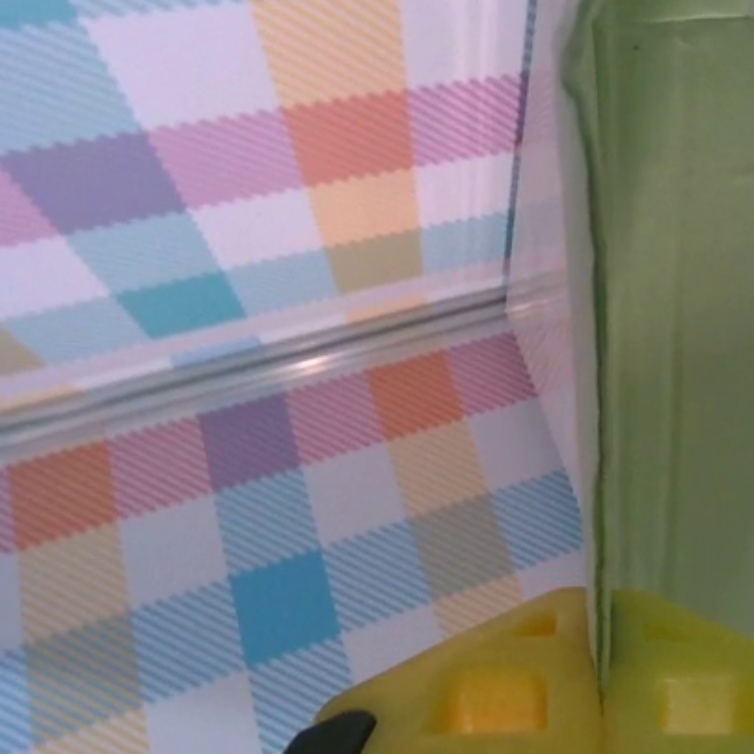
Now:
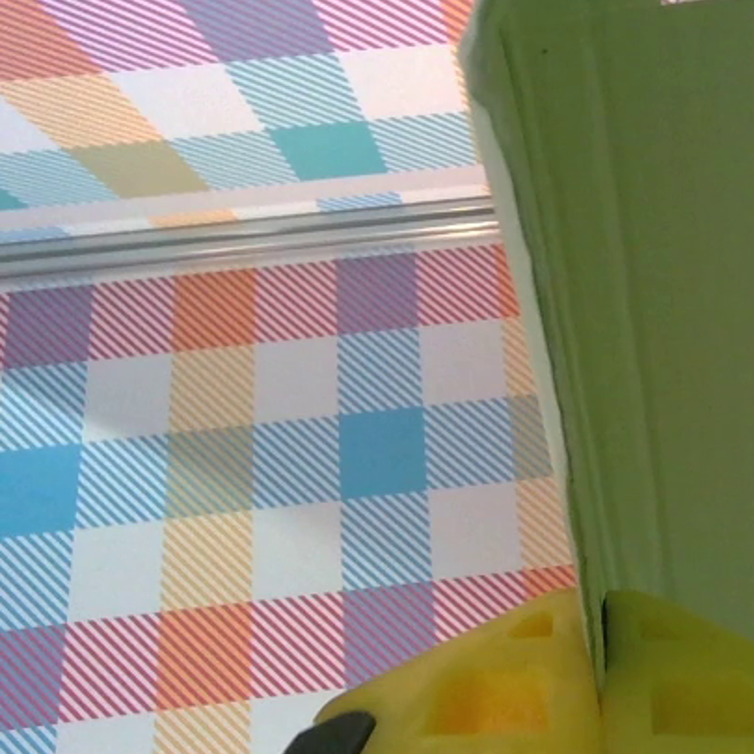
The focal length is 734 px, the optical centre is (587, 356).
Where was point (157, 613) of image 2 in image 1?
out of view
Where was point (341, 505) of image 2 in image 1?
[248, 674]
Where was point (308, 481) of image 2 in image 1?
[205, 657]
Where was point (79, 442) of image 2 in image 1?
out of view
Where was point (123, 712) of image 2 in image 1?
out of view
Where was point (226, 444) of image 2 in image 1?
[100, 639]
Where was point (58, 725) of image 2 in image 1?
out of view
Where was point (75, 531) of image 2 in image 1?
out of view
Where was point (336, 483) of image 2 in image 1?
[238, 651]
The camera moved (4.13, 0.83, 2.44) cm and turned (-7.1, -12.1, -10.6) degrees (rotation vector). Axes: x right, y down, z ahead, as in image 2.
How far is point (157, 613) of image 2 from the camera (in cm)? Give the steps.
Same point in image 1: out of view, so can't triangulate
Estimated depth ≈ 69.7 cm
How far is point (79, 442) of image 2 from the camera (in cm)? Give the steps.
Same point in image 1: out of view, so can't triangulate
Estimated depth ≈ 74.4 cm
